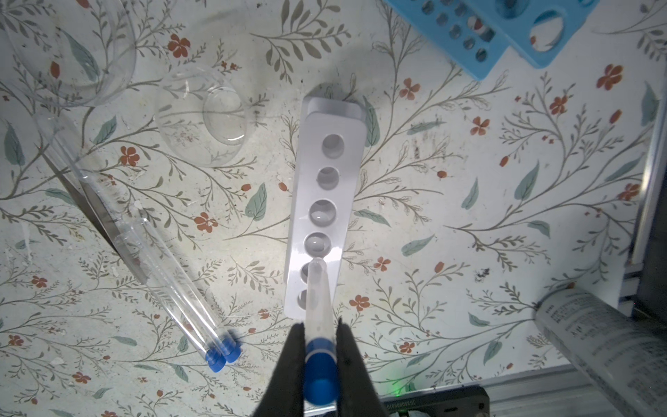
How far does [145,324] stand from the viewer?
24.3cm

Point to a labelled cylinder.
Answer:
[607, 346]

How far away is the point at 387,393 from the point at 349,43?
339 mm

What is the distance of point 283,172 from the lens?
0.632ft

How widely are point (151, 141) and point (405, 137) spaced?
200mm

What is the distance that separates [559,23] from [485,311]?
23.2cm

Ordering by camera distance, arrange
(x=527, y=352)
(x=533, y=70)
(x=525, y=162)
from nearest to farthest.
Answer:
1. (x=533, y=70)
2. (x=525, y=162)
3. (x=527, y=352)

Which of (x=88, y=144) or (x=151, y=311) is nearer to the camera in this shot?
(x=88, y=144)

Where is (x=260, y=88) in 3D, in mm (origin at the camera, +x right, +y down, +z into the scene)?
(-45, -79, 172)

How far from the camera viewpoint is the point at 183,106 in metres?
0.18

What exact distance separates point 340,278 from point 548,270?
19.8 cm

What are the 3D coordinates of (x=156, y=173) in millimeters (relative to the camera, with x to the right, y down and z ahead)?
(-136, -23, 193)

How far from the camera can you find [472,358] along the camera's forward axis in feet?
0.85

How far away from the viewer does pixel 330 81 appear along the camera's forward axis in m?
0.17

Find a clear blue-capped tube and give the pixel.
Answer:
(317, 296)

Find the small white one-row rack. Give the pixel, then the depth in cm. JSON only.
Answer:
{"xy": [324, 187], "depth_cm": 14.7}

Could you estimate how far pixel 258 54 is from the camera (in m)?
0.17

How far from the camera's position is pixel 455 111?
6.99 inches

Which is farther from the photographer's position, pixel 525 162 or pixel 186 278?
pixel 186 278

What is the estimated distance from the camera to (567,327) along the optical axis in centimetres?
20.6
